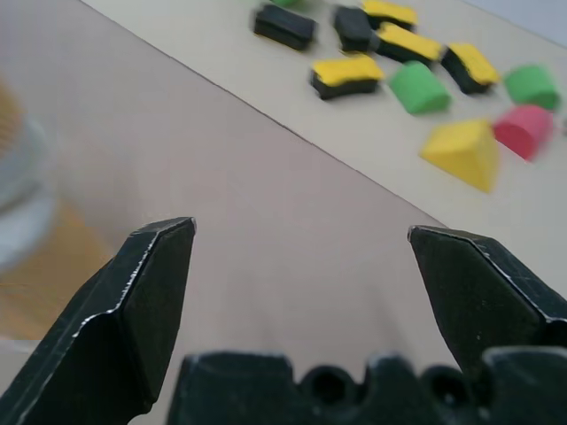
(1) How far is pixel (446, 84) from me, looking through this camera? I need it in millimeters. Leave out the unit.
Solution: 377
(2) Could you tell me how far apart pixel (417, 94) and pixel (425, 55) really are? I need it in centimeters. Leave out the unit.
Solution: 6.8
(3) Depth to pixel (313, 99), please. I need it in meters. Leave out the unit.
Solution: 0.338
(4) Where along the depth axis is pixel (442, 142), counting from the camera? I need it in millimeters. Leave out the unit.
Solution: 311
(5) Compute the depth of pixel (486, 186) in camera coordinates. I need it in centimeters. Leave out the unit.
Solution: 29.6
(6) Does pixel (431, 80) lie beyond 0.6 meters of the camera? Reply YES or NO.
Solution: NO
